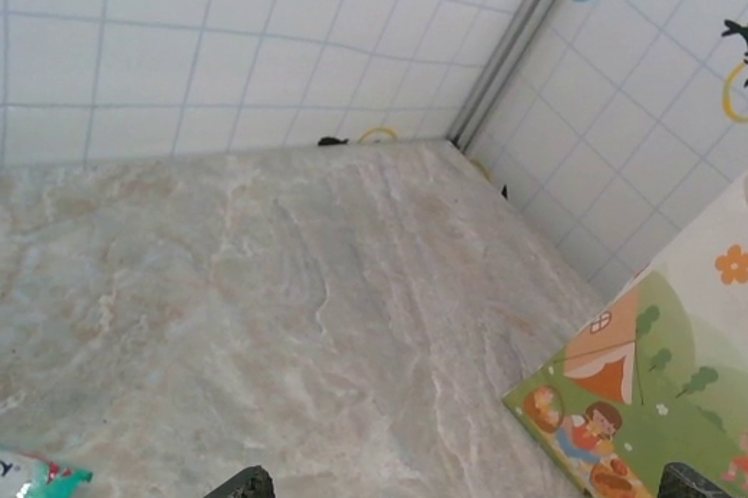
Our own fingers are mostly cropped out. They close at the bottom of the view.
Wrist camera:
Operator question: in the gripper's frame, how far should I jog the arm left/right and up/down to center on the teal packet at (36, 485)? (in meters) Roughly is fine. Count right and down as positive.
(-0.22, 0.14)
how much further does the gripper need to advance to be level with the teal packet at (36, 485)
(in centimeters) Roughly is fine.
14
